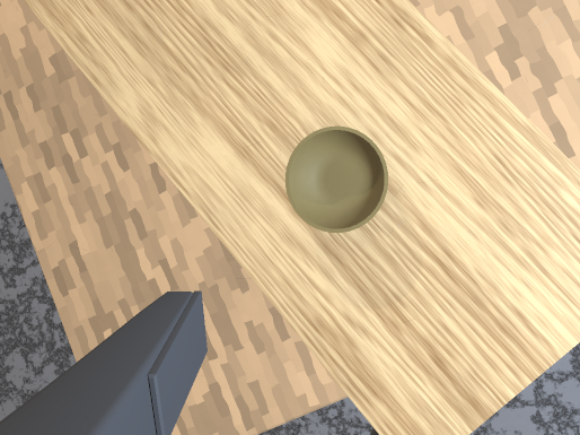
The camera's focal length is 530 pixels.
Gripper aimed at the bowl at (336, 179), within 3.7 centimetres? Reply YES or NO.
NO.

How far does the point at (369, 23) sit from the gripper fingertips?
34.6 centimetres.

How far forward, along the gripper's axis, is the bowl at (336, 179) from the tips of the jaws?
29.7 centimetres.

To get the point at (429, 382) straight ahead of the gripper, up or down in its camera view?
Down.

